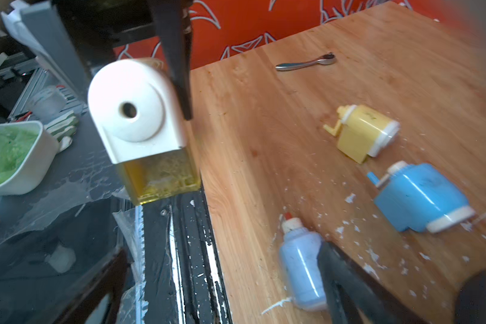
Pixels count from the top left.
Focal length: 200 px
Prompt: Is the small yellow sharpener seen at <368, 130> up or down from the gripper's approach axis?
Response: down

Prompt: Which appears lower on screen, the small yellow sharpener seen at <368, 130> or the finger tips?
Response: the finger tips

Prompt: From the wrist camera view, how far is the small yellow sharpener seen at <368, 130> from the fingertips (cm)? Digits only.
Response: 32.0

